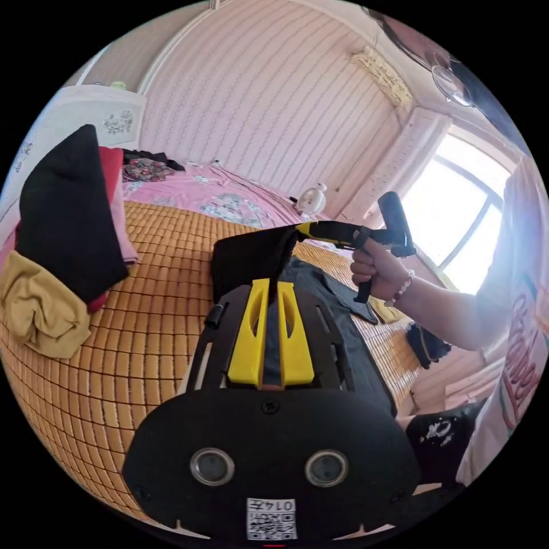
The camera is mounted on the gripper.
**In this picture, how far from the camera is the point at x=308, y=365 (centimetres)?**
6.5 centimetres

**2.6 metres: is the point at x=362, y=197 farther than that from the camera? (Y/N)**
N

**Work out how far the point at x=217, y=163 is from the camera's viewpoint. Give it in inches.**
44.6 inches

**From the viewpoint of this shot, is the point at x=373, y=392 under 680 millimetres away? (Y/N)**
Y

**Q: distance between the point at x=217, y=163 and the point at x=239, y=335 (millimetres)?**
1569 millimetres

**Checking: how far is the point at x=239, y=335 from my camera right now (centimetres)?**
7.8 centimetres

